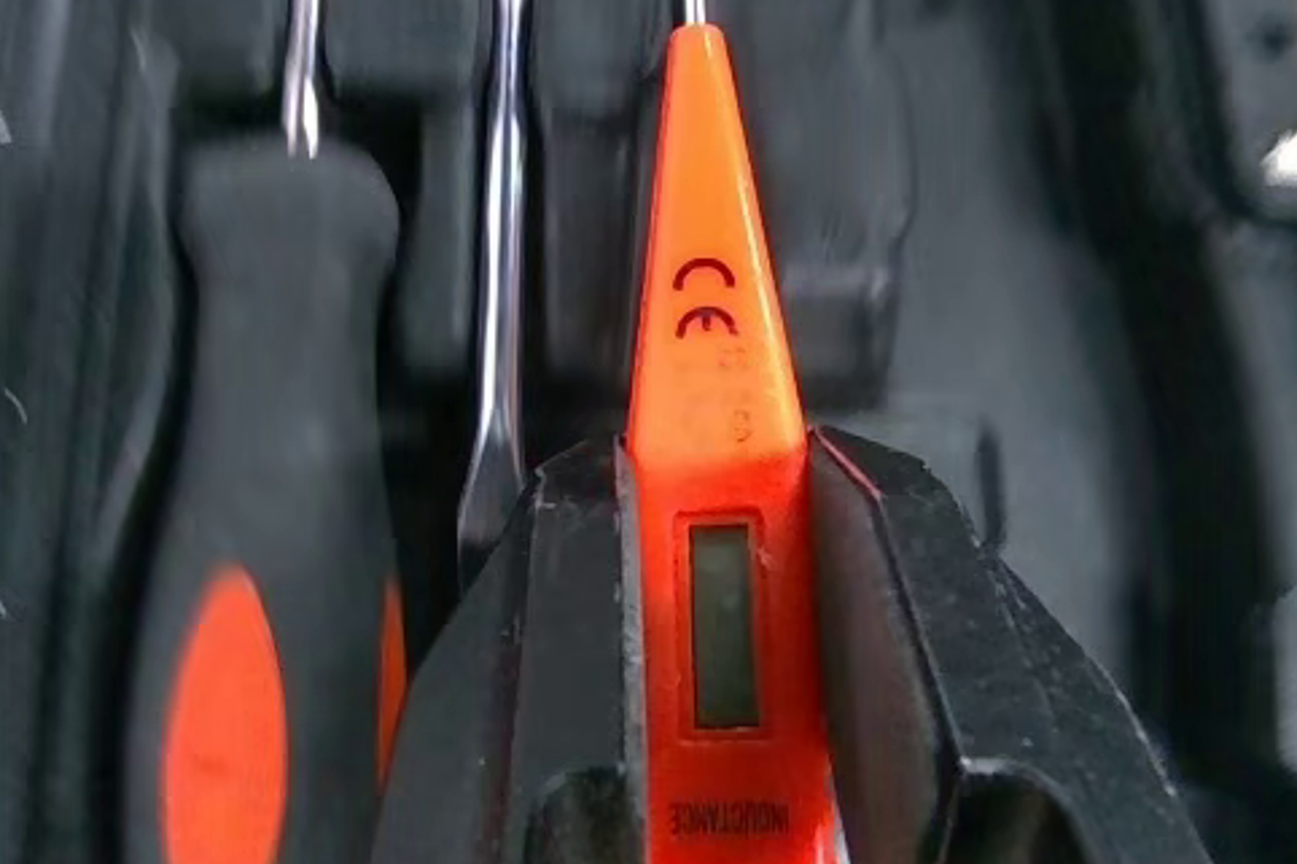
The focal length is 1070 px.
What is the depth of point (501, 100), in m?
0.120
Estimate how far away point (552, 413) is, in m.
0.117
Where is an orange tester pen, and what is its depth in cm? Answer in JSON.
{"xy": [703, 343], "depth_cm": 9.8}
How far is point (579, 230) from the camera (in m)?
0.118
